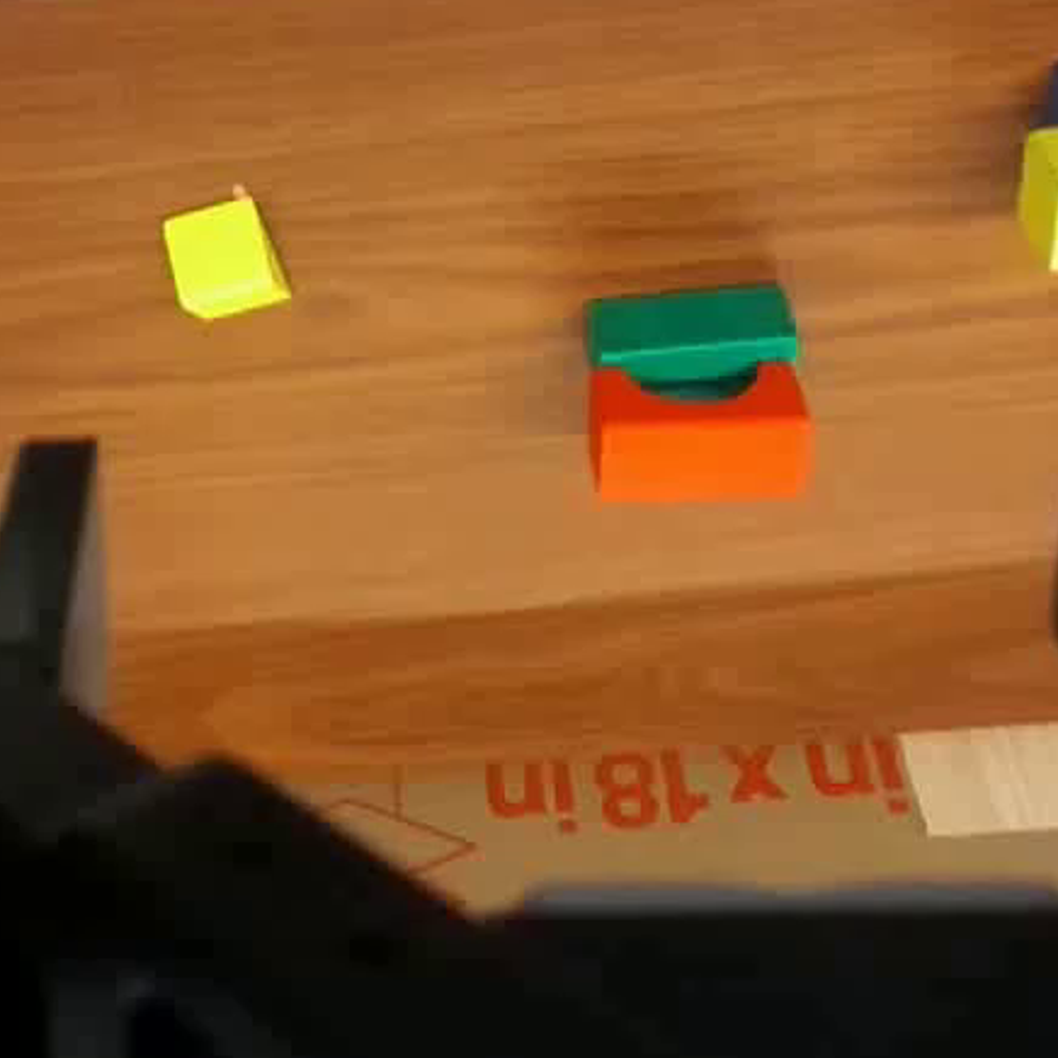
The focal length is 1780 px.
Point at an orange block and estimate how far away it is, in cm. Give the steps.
Position in the image: (685, 452)
Opposite edges: (593, 438), (809, 429)
Size in the image = √((809 − 593)² + (438 − 429)²) = 216 px
Actual size ≈ 6.4 cm
Distance from the camera = focal length × actual size / size in the image = 1780 × 6.4 / 216 = 52.7 cm
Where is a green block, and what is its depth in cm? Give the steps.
Position in the image: (673, 338)
Opposite edges: (589, 346), (794, 327)
Size in the image = √((794 − 589)² + (346 − 327)²) = 206 px
Actual size ≈ 6.2 cm
Distance from the camera = focal length × actual size / size in the image = 1780 × 6.2 / 206 = 53.6 cm
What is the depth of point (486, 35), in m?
0.511
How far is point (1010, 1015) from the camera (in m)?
0.087
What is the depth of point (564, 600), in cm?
64.1
